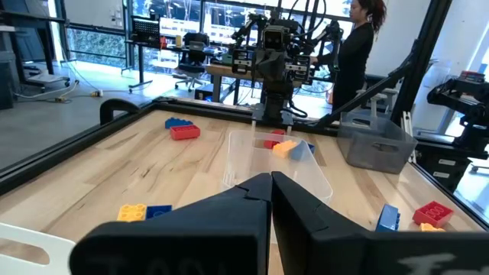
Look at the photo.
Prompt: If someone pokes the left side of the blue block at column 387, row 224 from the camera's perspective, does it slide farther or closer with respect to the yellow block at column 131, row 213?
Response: Farther

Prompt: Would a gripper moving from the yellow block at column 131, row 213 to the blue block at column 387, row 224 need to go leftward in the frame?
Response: No

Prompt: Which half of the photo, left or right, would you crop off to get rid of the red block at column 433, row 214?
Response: Right

